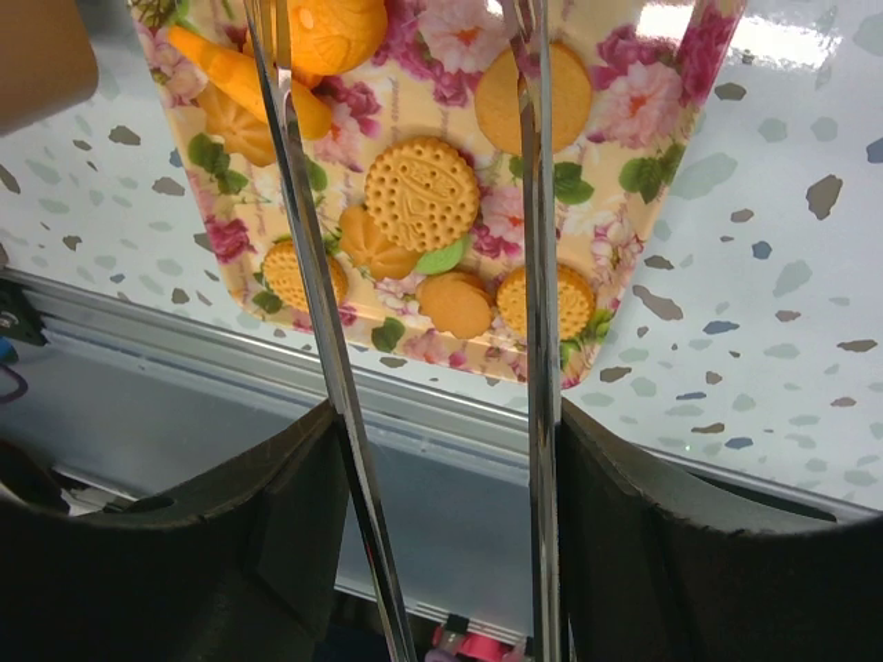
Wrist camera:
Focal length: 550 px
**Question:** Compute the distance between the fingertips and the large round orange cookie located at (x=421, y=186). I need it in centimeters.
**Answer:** Roughly 11.2 cm

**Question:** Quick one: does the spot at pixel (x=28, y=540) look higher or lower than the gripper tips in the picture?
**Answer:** Lower

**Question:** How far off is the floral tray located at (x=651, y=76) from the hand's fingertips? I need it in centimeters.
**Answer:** Roughly 13.7 cm

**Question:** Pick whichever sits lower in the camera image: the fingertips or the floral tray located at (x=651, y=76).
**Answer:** The fingertips

